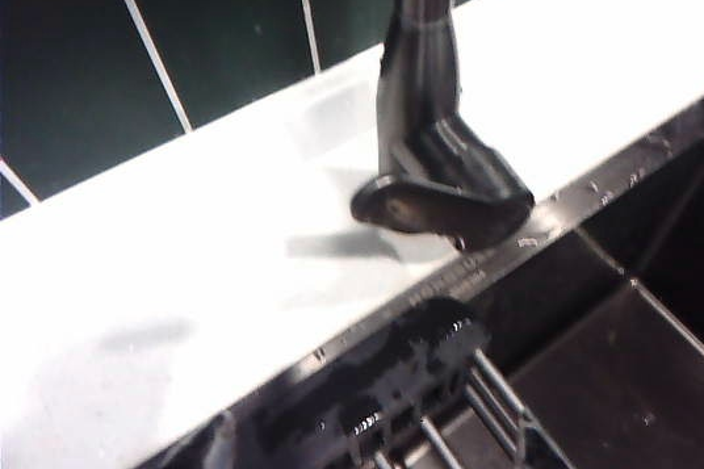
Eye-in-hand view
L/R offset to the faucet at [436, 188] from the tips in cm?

right by 1cm

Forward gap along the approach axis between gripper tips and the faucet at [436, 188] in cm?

13cm

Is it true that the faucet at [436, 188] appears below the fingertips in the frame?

no

